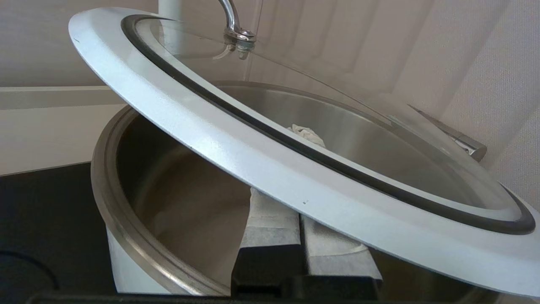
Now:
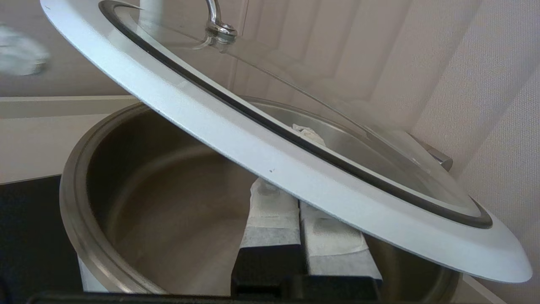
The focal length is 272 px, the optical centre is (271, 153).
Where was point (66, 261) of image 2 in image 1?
[95, 245]
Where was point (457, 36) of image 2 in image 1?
[494, 15]
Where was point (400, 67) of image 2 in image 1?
[429, 52]
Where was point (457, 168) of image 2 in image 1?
[491, 155]
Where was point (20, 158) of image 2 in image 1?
[48, 147]
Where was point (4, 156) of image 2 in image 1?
[32, 144]
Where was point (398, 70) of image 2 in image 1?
[425, 54]
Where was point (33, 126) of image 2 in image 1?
[57, 116]
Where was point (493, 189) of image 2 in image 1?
[532, 178]
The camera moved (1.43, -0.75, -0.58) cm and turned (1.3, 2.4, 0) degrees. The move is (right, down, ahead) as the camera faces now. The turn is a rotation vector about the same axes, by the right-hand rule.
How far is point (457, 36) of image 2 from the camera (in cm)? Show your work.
Same point in image 1: (494, 15)
Lens distortion: small
Without the rotation = (494, 15) rotated by (-1.3, -2.4, 0) degrees = (473, 27)
Shift in x = 473 - 457 = 16 px
Pixels from centre = 473 - 271 = 202 px
Depth = (focal length * move right - pixels from centre * move ahead) / shift = (272 * 1.43 - 202 * (-0.58)) / 16 = (388.96 - (-117.16)) / 16 = 506.12 / 16 = 31.6 cm
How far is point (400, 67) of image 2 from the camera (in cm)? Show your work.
Same point in image 1: (429, 52)
Lens distortion: small
Without the rotation = (429, 52) rotated by (-1.3, -2.4, 0) degrees = (413, 61)
Shift in x = 413 - 400 = 13 px
Pixels from centre = 413 - 271 = 142 px
Depth = (focal length * move right - pixels from centre * move ahead) / shift = (272 * 1.43 - 142 * (-0.58)) / 13 = (388.96 - (-82.36)) / 13 = 471.32 / 13 = 36.3 cm
